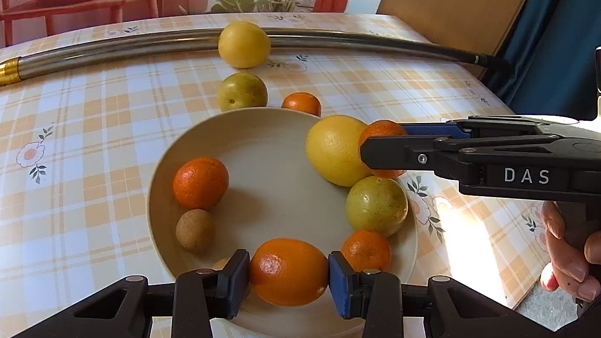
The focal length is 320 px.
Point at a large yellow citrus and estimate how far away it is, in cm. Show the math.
Location: (333, 151)
Endpoints: (334, 115), (340, 185)
Size in the image = √((340 - 334)² + (185 - 115)²) = 70 px
True size ≈ 5.5 cm
Distance = focal length · true size / size in the image = 320 · 5.5 / 70 = 25.1 cm
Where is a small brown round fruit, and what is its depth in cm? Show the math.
Location: (194, 230)
Endpoints: (187, 251), (203, 210)
Size in the image = √((203 - 187)² + (251 - 210)²) = 44 px
True size ≈ 2.8 cm
Distance = focal length · true size / size in the image = 320 · 2.8 / 44 = 20.4 cm
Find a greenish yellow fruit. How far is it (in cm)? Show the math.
Location: (376, 205)
Endpoints: (346, 199), (407, 212)
Size in the image = √((407 - 346)² + (212 - 199)²) = 62 px
True size ≈ 4.5 cm
Distance = focal length · true size / size in the image = 320 · 4.5 / 62 = 23.2 cm
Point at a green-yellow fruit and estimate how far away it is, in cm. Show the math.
Location: (243, 92)
Endpoints: (217, 93), (266, 87)
Size in the image = √((266 - 217)² + (93 - 87)²) = 49 px
True size ≈ 4.4 cm
Distance = focal length · true size / size in the image = 320 · 4.4 / 49 = 28.7 cm
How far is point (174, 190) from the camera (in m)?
0.203
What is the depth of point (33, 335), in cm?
5.2
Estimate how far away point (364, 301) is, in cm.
9.7
